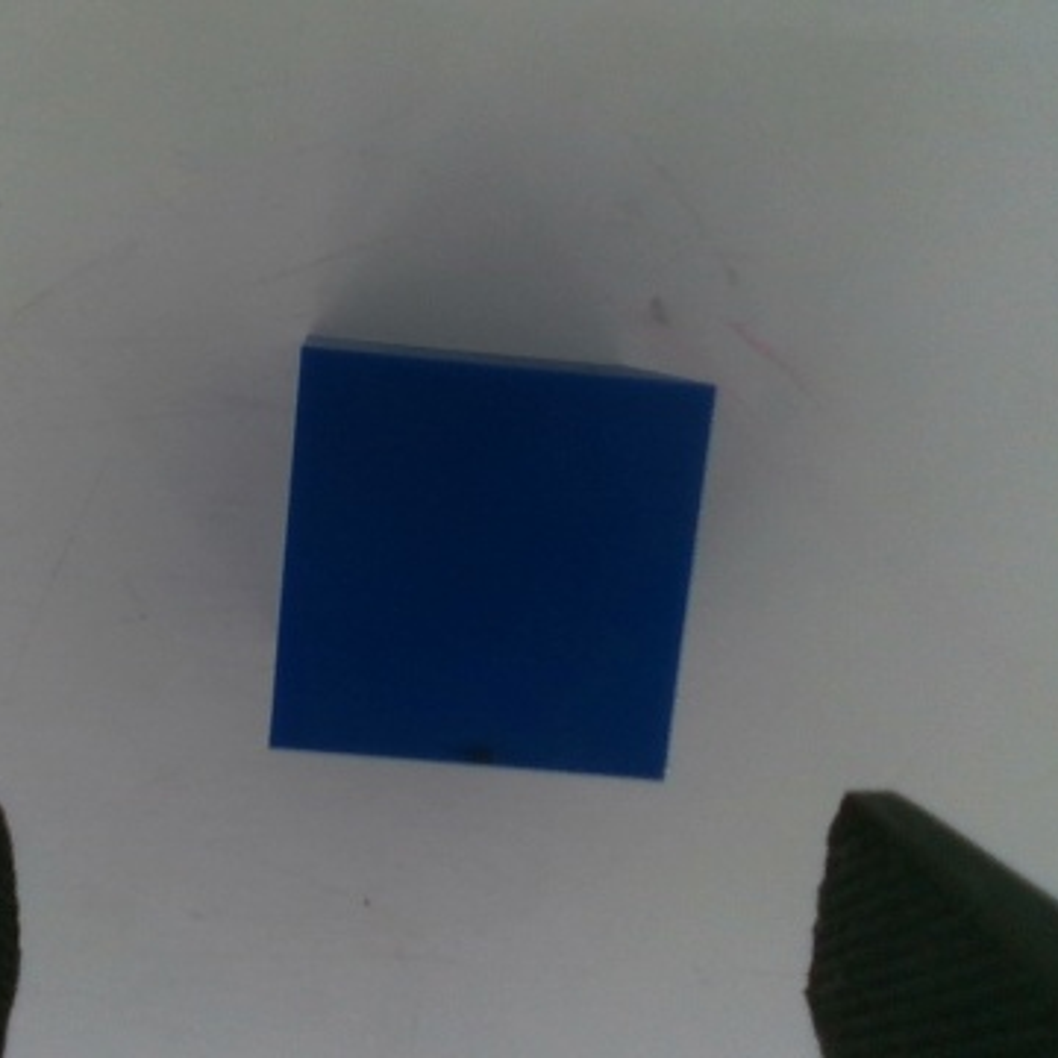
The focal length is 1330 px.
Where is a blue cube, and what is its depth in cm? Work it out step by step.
Location: (492, 559)
Opposite edges: (285, 542), (689, 581)
Apparent span = √((689 - 285)² + (581 - 542)²) = 406 px
Actual span ≈ 5.1 cm
Depth = focal length × actual span / apparent span = 1330 × 5.1 / 406 = 16.7 cm
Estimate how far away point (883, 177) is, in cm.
20.9
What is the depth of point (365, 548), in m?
0.166
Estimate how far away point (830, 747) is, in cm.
22.2
